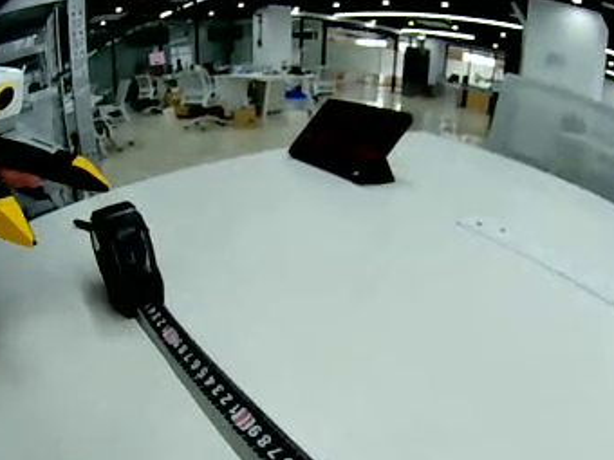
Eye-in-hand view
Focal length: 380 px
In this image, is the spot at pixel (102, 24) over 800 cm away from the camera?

no

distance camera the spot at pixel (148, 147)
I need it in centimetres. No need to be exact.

Looks like 380 cm.

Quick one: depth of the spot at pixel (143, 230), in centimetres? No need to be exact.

Close to 29 cm.

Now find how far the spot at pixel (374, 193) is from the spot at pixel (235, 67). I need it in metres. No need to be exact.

roughly 5.52 m

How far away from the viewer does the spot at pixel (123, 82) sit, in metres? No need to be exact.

4.92 m from the camera.

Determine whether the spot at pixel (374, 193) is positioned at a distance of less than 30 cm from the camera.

no

